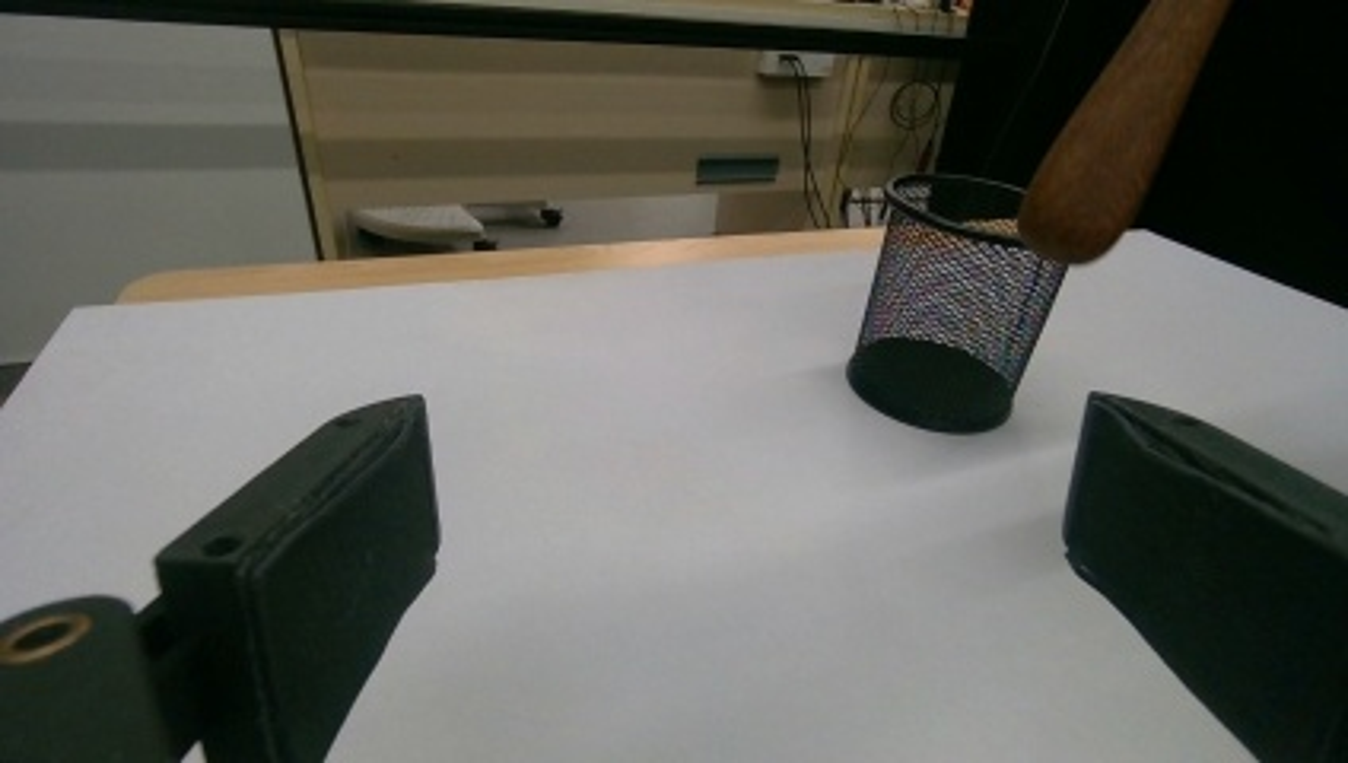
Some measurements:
Q1. Length of the cup?
A1. Looks like 12 cm.

Q2. To grasp the cup, what opening width is needed?
A2. Just about 8 cm.

Q3. depth from camera for the cup
A3. 29 cm.

